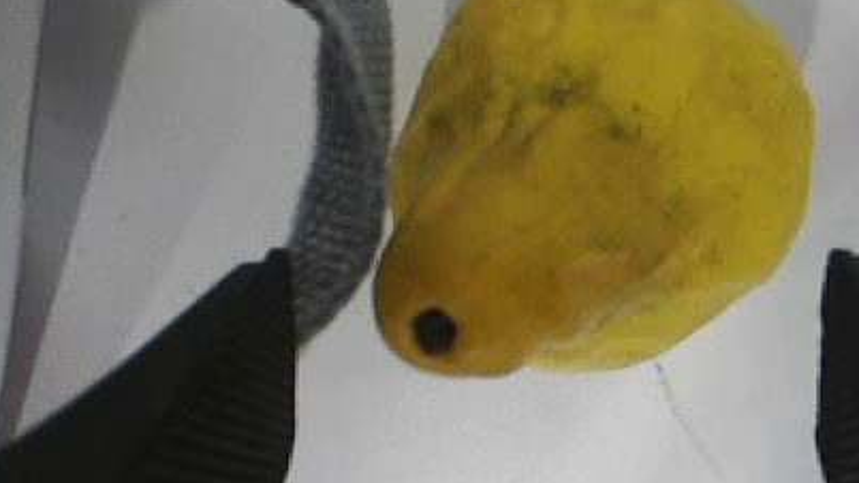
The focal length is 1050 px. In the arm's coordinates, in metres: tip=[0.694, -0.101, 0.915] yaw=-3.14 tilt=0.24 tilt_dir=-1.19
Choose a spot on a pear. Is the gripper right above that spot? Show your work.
Pear: pixel (599, 169)
Where the gripper would land: (562, 254)
Error right in the picture ≈ 0.004 m
Error up in the picture ≈ 0.009 m
Picture right, in the arm's axes = (cos(yaw), sin(yaw)) = (cos(-3.14), sin(-3.14)) = (-1.000, -0.002)
Picture up, in the arm's axes = (-sin(yaw), cos(yaw)) = (0.002, -1.000)
Move = error right × picture right + error up × picture up = 0.004 × (-1.000, -0.002) + 0.009 × (0.002, -1.000) = (-0.004, -0.009) m
Target = tip + move = (0.694, -0.101) + (-0.004, -0.009) = (0.690, -0.110) m
Distance to move = √((-0.004)² + (-0.009)²) = 0.010 m
Lined up (within 0.02 m)? 0.010 < 0.02, so yes
